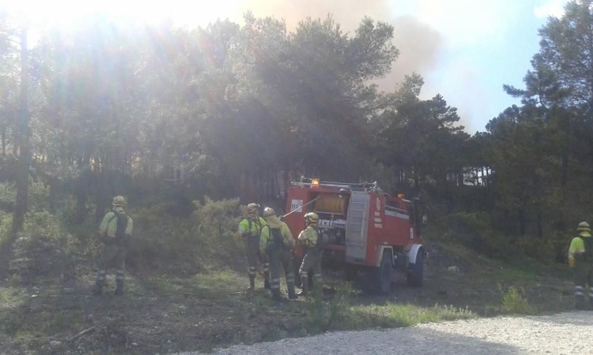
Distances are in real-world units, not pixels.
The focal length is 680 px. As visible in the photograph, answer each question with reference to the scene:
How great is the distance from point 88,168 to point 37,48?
393 centimetres

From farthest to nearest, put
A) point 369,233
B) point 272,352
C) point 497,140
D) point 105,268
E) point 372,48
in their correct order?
1. point 497,140
2. point 372,48
3. point 369,233
4. point 105,268
5. point 272,352

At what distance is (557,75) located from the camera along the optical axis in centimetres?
3503

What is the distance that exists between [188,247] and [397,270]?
230 inches

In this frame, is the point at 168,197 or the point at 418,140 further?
the point at 418,140

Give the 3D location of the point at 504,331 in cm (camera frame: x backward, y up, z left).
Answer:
(-1048, -236, -319)

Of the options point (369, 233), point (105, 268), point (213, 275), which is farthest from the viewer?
point (213, 275)

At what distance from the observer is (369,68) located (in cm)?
2803

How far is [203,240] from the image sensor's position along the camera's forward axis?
20.0 m

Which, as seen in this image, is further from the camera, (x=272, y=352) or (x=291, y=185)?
(x=291, y=185)

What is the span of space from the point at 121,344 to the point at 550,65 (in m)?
32.1

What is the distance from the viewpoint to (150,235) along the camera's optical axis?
63.3 ft

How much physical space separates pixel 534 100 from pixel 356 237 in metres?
25.3

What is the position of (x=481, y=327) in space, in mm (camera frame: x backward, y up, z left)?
(-10867, -2390, -2946)

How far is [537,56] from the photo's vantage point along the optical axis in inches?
1422

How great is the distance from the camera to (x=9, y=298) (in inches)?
472

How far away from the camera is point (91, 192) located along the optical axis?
21484 mm

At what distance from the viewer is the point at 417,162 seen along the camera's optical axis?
4250 centimetres

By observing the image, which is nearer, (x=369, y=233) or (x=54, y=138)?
(x=369, y=233)

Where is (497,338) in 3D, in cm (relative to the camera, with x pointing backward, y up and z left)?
(-970, -228, -286)

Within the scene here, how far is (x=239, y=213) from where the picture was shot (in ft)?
77.7

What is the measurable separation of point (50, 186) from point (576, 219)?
74.5 ft

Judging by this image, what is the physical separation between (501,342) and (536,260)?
2361cm
